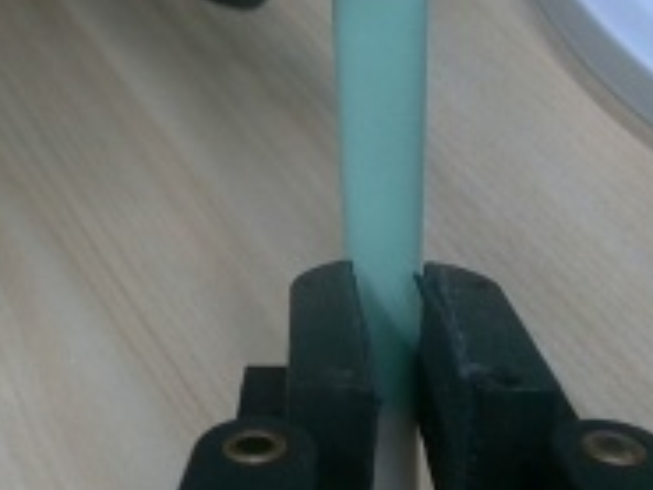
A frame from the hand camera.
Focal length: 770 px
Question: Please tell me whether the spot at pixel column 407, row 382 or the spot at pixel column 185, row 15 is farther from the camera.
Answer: spot at pixel column 185, row 15

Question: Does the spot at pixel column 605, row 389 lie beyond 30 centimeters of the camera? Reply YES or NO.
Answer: NO

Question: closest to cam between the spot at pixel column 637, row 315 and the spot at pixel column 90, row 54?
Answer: spot at pixel column 637, row 315

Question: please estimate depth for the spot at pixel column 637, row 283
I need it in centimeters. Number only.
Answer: 15.2

